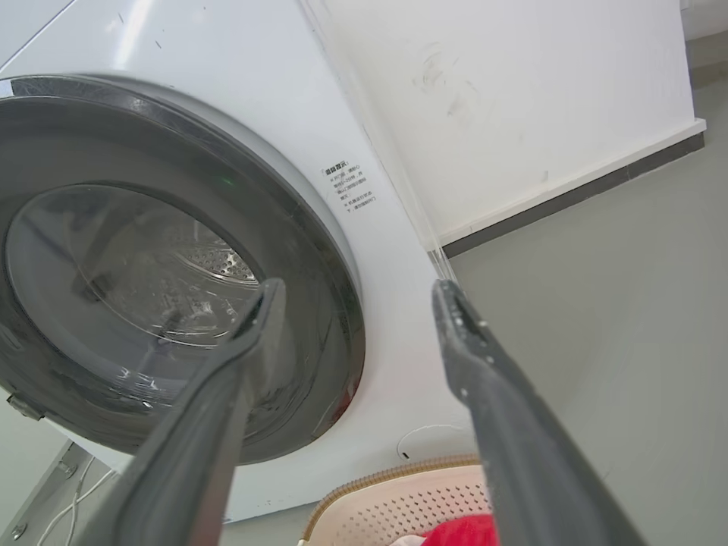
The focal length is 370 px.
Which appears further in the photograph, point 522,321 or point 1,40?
point 522,321

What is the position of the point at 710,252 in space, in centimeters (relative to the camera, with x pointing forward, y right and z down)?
(67.4, 62.4, -3.6)

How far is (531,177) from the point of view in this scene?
0.93m

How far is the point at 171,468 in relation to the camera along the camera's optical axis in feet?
0.20

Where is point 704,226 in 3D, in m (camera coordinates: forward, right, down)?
(0.721, 0.656, -0.090)

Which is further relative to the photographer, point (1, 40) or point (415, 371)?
point (415, 371)

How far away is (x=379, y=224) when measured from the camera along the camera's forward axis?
0.37 metres

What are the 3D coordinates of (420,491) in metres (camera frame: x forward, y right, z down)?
(0.501, 0.075, 0.292)

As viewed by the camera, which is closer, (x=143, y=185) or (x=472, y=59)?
(x=143, y=185)

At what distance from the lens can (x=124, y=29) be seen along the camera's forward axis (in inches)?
10.91

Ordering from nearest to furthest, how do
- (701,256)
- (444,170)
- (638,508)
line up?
1. (638,508)
2. (701,256)
3. (444,170)

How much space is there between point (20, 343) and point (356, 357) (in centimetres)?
41.0

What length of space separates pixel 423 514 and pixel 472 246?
0.71m

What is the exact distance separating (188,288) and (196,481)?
44.6 cm

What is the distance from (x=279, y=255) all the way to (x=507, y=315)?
2.021 feet

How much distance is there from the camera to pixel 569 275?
0.80m

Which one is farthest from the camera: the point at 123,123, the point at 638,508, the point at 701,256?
the point at 701,256

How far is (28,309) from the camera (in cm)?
42.2

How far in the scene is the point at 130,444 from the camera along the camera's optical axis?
497 millimetres

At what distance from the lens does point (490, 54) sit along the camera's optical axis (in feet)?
2.56

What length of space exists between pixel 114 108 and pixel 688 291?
2.759ft

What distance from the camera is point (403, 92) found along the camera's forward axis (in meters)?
0.84

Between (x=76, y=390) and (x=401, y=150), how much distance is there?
78.5 cm
